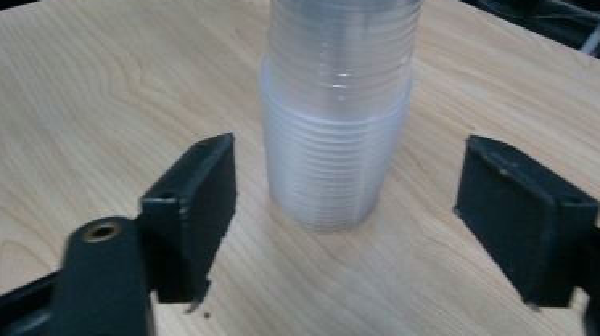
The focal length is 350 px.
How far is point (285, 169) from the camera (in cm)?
17.3
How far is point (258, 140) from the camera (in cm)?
25.1
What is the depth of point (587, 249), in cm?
6.6
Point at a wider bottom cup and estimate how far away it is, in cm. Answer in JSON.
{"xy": [328, 155], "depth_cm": 15.3}
